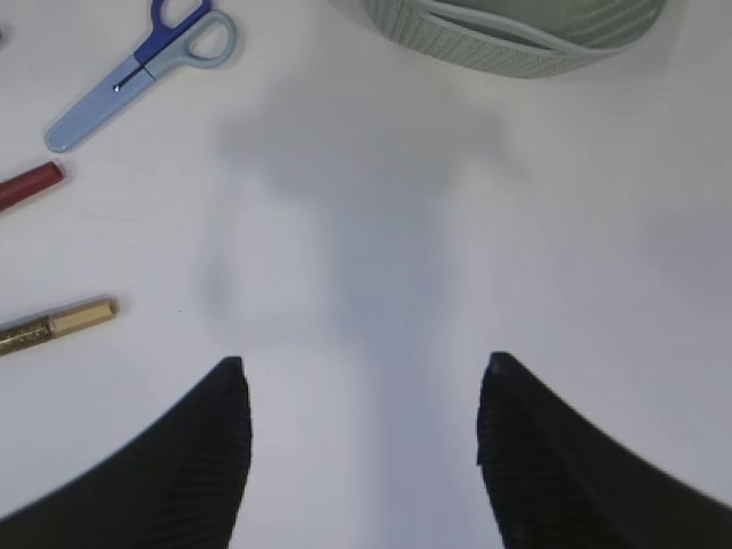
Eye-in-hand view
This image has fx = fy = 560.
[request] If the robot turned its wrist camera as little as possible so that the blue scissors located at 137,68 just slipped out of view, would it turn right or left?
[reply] right
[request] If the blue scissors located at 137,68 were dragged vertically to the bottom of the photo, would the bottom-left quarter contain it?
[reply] yes
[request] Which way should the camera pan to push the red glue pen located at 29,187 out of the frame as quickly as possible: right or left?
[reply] right
